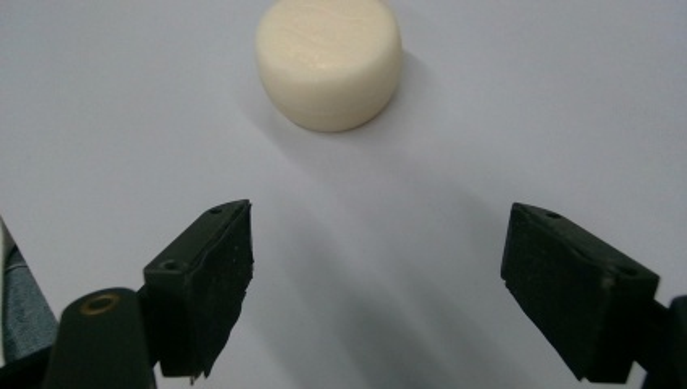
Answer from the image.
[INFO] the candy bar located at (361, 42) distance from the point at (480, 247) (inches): Can't see any candy bar
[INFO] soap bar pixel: (328, 62)
